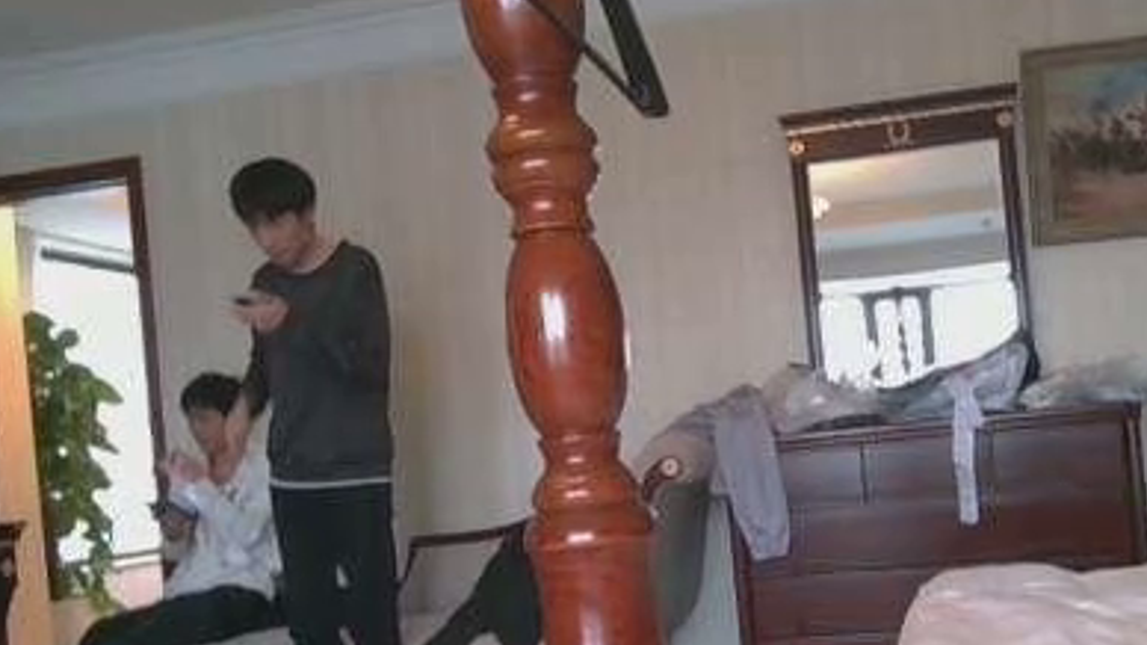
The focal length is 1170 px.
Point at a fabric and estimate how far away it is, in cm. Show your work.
Pixel: (320, 368)
Edges: (314, 271), (319, 484)
Span in pixels = √((319 − 314)² + (484 − 271)²) = 213 px
Physical span ≈ 55.2 cm
Distance from the camera = focal length × physical span / span in pixels = 1170 × 55.2 / 213 = 303.2 cm
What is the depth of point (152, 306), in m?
4.241
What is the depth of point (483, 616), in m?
3.284
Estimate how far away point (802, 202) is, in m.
3.750
